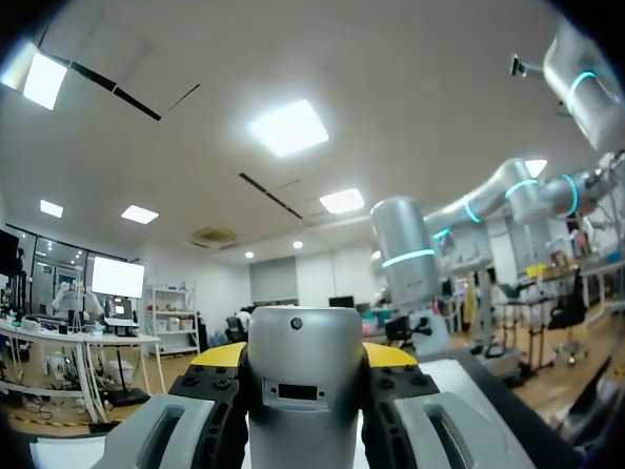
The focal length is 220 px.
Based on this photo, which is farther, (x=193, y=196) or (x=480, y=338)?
(x=193, y=196)

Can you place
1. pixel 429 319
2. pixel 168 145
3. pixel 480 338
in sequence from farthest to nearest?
pixel 168 145
pixel 480 338
pixel 429 319

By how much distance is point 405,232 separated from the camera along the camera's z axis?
358 millimetres

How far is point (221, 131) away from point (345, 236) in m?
3.539

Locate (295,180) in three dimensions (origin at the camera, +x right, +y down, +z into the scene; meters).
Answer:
(-0.230, -0.729, 2.930)

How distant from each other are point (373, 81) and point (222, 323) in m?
5.553

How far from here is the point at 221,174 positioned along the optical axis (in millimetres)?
2555

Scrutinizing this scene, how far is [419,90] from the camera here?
1569mm

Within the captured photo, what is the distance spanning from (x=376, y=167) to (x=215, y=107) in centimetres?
206.8

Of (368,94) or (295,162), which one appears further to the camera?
(295,162)

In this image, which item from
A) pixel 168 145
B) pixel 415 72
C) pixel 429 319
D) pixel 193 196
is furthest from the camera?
pixel 193 196

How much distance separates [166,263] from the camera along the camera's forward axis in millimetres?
4263

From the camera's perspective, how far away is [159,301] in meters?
3.855

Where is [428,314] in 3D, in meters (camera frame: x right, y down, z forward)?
(0.193, 0.130, 0.316)

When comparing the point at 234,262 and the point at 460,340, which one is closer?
the point at 460,340

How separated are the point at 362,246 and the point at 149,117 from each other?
4.685m

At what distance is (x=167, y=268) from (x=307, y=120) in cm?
440.3

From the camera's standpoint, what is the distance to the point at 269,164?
254.1cm

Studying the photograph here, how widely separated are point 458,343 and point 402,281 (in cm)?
370.1

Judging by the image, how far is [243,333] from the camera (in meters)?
4.608

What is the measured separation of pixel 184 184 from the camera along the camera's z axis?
2.577m

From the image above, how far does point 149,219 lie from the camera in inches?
125.29

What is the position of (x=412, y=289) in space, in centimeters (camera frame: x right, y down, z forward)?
(16.5, 8.8, 33.1)
